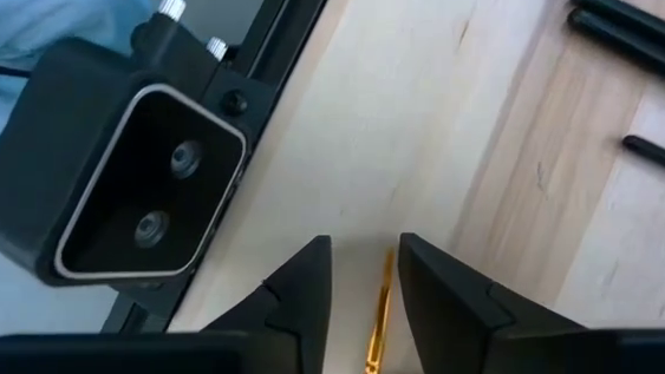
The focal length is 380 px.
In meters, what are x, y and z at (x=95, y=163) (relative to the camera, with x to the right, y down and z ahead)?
(-0.048, -0.005, 0.079)

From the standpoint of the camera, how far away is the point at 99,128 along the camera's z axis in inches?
3.08

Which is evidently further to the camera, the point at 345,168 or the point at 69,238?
the point at 345,168

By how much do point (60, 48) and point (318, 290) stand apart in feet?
0.249

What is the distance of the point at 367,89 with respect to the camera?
0.351 feet

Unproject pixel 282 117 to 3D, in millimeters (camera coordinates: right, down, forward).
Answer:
(-14, -20, 111)

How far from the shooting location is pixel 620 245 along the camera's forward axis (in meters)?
0.085

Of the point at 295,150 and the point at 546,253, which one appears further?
the point at 295,150

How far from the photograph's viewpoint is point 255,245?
0.355ft

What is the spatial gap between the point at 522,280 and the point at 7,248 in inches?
4.37

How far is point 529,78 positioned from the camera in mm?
98

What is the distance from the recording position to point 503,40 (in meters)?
0.101

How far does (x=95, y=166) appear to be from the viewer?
79 millimetres

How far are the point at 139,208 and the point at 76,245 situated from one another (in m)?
0.016

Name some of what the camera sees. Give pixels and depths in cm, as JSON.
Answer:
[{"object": "thin orange-handled brush", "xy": [380, 322], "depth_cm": 10.0}]

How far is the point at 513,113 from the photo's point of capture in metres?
0.096

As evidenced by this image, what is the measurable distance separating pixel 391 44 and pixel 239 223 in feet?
0.216
